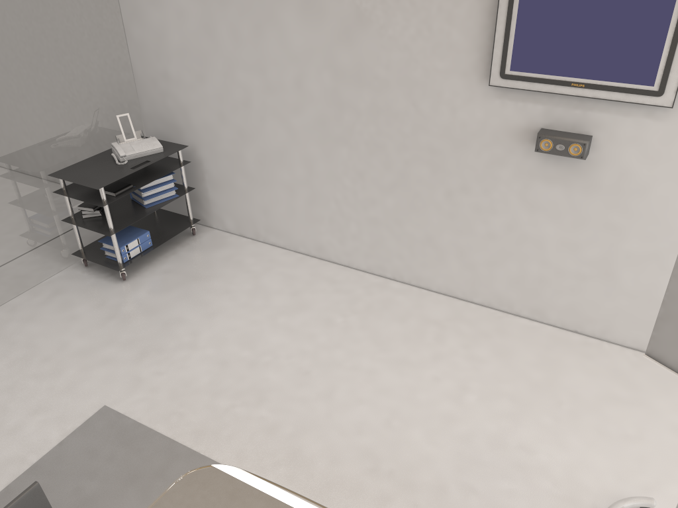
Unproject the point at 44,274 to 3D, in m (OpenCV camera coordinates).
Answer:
(-2.43, 0.17, 4.83)

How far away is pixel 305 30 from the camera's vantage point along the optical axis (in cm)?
410

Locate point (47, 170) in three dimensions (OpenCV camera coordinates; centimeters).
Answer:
(-230, -65, 463)

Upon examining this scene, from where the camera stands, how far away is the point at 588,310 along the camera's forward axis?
4030mm

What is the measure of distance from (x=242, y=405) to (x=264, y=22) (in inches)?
106

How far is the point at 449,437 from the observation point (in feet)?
11.1

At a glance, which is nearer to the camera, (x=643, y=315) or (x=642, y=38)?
(x=642, y=38)

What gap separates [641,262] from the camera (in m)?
3.69

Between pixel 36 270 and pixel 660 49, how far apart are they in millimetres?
4625

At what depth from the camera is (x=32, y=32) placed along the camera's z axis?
13.9 ft

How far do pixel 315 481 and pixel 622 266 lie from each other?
2332mm

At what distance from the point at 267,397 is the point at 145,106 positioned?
301 centimetres

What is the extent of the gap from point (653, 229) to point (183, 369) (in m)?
3.10

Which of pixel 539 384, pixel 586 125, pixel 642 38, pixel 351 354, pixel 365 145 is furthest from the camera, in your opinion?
pixel 365 145

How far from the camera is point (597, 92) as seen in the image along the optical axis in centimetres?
331

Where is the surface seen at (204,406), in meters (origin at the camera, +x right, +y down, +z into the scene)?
(-0.83, 0.94, 3.62)

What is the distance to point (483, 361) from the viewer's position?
154 inches

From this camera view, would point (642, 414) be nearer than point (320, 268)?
Yes

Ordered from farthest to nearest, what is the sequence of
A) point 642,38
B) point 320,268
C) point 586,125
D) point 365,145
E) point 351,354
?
point 320,268 → point 365,145 → point 351,354 → point 586,125 → point 642,38

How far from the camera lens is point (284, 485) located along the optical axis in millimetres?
3120

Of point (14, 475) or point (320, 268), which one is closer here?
point (14, 475)

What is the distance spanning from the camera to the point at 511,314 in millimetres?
4341

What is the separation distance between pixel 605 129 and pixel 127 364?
11.1 ft
